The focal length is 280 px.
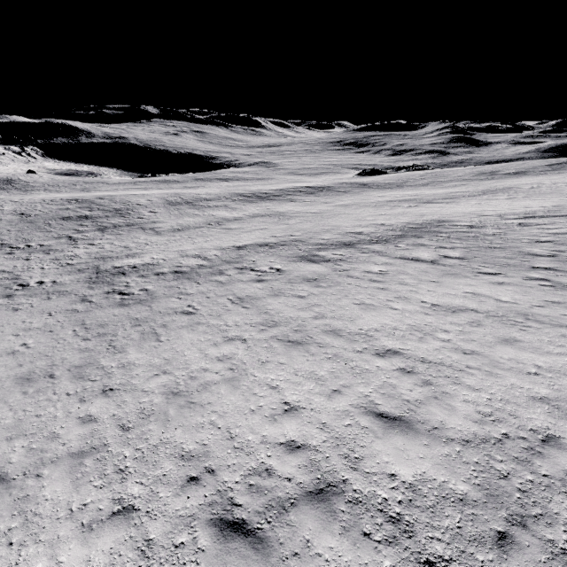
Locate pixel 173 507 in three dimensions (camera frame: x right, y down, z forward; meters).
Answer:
(-2.19, 4.45, 5.64)

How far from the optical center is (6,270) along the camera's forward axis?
21797mm

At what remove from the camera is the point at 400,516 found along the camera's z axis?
5172 millimetres

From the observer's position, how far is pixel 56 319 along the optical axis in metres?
14.0

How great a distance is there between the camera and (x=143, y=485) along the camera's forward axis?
6.08 metres

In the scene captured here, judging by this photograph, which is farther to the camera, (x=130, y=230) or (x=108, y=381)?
(x=130, y=230)

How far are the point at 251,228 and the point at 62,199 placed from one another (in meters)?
35.1

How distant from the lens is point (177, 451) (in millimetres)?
6762

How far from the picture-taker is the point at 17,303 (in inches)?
647

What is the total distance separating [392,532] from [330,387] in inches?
140

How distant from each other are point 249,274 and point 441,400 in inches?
470

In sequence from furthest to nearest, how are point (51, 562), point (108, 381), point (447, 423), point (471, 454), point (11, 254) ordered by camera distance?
point (11, 254) → point (108, 381) → point (447, 423) → point (471, 454) → point (51, 562)

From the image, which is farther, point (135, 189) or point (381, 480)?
point (135, 189)

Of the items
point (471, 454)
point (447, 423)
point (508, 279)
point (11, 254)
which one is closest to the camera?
point (471, 454)

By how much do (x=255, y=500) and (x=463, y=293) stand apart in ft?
39.1

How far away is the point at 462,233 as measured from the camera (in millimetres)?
21094

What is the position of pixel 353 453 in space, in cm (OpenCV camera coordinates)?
(156, 380, 635)

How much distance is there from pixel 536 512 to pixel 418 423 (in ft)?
7.58

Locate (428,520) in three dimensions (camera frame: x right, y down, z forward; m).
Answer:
(2.60, 4.26, 5.10)

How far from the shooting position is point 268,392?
820cm

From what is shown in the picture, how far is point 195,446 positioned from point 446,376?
7116mm

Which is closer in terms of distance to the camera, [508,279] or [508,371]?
[508,371]

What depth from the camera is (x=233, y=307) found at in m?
13.3
